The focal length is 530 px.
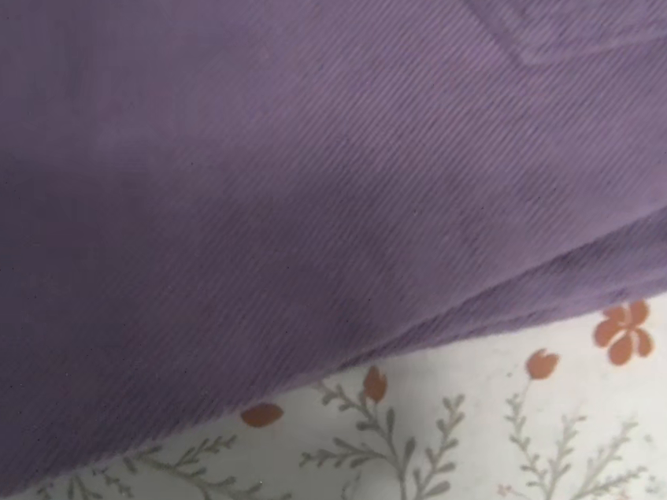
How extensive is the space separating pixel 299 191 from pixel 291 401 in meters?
0.045

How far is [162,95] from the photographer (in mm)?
110

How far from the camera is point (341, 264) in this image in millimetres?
117

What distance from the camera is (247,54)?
11.1cm

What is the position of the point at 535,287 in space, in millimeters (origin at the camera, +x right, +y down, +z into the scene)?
(46, 8, 125)

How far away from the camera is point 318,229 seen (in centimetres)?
11.6

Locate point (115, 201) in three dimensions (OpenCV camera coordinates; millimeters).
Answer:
(-47, -9, 111)

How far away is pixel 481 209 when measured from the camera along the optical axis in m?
0.115

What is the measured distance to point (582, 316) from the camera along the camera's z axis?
0.441 ft

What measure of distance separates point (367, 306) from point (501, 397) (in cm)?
4.1

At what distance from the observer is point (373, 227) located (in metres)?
0.116

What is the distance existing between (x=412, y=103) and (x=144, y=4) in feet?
0.191

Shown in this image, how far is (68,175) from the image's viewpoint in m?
0.110

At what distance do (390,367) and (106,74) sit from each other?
0.087 metres

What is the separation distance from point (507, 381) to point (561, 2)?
78 mm

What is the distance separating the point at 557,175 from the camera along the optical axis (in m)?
0.115

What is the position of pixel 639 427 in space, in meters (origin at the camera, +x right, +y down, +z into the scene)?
(0.076, 0.042, 0.134)

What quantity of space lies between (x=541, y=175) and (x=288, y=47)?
5.8cm
